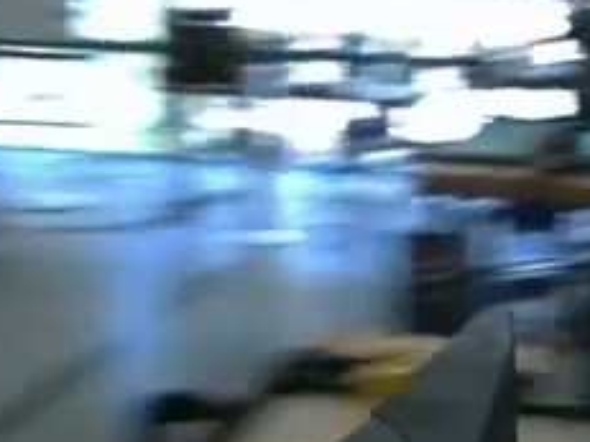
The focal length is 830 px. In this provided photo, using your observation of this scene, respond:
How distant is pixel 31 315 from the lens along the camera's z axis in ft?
11.651

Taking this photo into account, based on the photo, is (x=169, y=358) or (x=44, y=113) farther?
(x=44, y=113)

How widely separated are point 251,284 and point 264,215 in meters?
0.834

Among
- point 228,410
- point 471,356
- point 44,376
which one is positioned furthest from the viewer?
point 44,376

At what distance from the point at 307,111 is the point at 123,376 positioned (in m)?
2.015

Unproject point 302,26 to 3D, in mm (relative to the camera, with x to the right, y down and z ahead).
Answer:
(55, -1025, 4466)

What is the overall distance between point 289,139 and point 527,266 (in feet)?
6.036

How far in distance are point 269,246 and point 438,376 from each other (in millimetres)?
4224

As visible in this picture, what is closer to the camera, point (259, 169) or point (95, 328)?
point (95, 328)

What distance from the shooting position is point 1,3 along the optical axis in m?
4.771

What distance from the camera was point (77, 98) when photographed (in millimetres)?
4851

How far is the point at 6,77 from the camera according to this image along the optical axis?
491.6 cm

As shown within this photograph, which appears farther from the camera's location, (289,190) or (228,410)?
(289,190)

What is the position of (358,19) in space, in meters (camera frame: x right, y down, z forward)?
(0.343, -1.063, 4.389)

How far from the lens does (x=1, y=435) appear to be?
2.624 metres

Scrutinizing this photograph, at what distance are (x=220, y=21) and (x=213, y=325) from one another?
6.262 feet

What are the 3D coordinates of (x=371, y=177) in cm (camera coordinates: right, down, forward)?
(42.1, -23.5, 449.4)

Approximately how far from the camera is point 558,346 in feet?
3.199

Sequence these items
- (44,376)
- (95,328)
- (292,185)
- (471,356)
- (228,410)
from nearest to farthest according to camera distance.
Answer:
(471,356) < (228,410) < (44,376) < (95,328) < (292,185)

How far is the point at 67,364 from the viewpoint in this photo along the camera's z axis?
3.073 meters

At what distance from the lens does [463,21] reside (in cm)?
425.0

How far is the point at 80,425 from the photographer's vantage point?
8.705ft

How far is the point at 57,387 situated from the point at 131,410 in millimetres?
330
